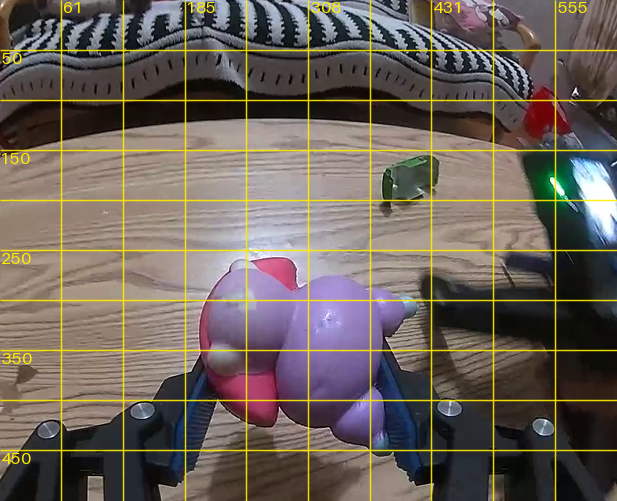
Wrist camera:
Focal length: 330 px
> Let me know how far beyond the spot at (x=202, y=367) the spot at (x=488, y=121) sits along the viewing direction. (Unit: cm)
I'd say 80.7 centimetres.
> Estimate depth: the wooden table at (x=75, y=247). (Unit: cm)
About 21.7 centimetres from the camera.
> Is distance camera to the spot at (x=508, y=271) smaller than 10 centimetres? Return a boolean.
false
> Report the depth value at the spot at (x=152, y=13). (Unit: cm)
I'd say 60.4 centimetres.
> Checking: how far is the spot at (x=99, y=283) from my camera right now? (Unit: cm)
20.3 centimetres, roughly.
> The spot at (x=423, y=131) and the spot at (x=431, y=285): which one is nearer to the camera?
Should be the spot at (x=431, y=285).
